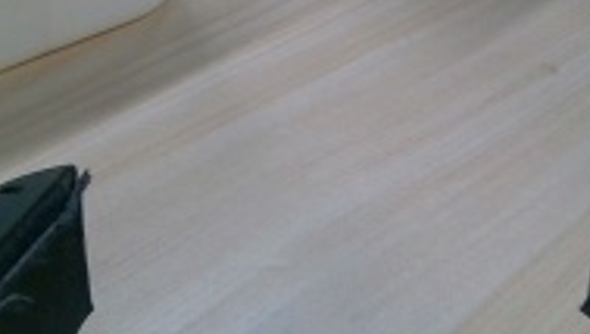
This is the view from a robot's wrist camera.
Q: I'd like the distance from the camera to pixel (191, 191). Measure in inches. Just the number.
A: 6.8
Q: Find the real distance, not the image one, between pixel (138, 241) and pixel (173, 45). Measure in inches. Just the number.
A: 2.8
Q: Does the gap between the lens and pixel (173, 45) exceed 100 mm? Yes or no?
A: yes
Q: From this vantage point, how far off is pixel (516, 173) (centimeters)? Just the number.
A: 19.8
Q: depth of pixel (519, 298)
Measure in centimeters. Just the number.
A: 17.1
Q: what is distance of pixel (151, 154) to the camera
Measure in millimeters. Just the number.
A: 179
